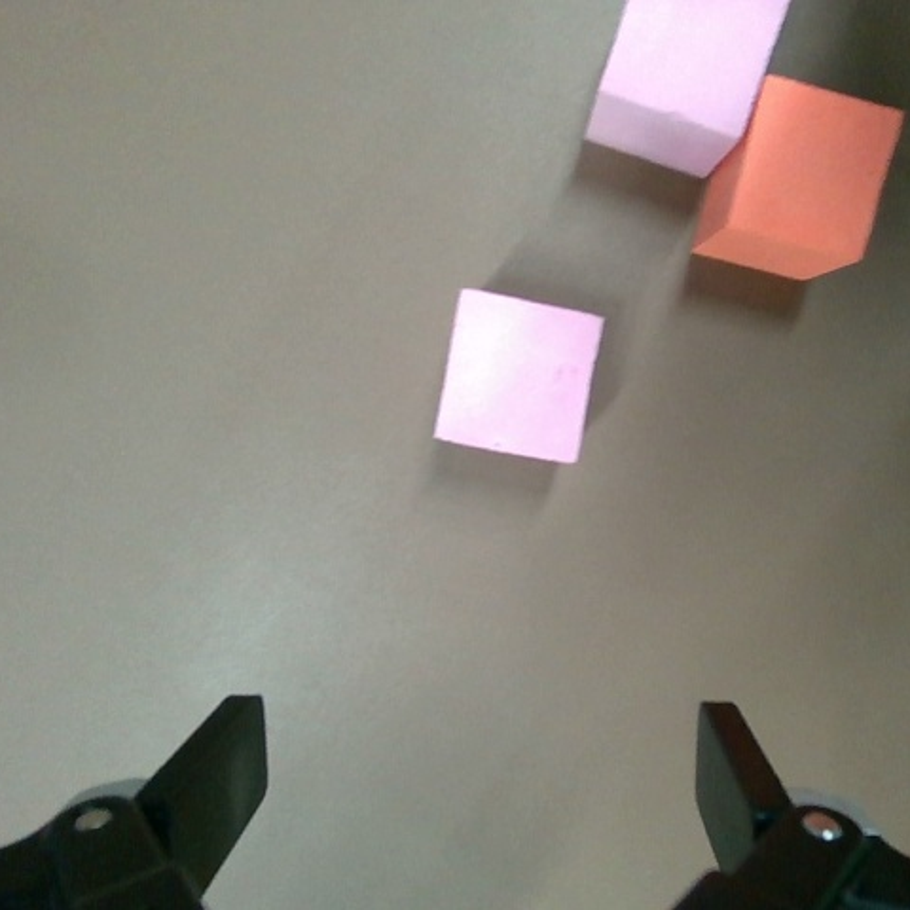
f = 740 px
Which way must the pink block at pixel <520, 359> move to reach the red block at pixel <791, 200>, left or right?

right

is the pink block at pixel <520, 359> more than 10 cm across

no

In the image, to move the pink block at pixel <520, 359> to the red block at pixel <791, 200>, is the direction down or up?

up

